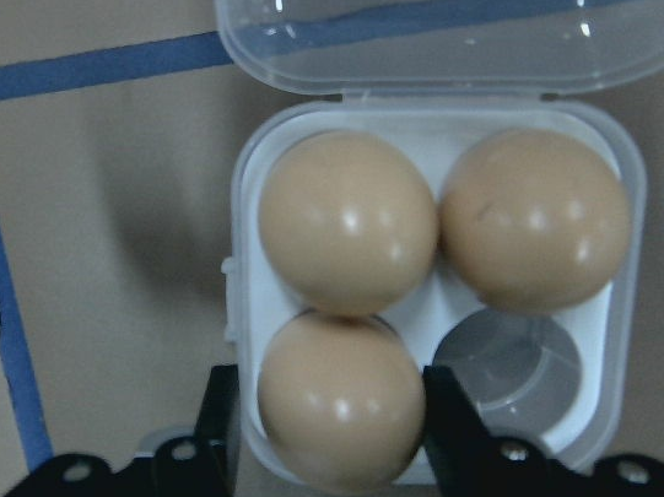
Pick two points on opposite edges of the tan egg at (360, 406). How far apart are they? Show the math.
Real size ≈ 4.0 cm
Edges: (258, 396), (424, 413)
Size in the image = √((424 - 258)² + (413 - 396)²) = 167 px
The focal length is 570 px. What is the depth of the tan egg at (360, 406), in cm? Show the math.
Distance from the camera = focal length × real size / size in the image = 570 × 4.0 / 167 = 13.7 cm
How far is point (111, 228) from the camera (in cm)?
18.0
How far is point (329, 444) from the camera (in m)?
0.13
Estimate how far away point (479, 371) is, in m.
0.18
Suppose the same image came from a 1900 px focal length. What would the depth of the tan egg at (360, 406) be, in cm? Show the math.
Distance from the camera = focal length × real size / size in the image = 1900 × 4.0 / 167 = 45.5 cm
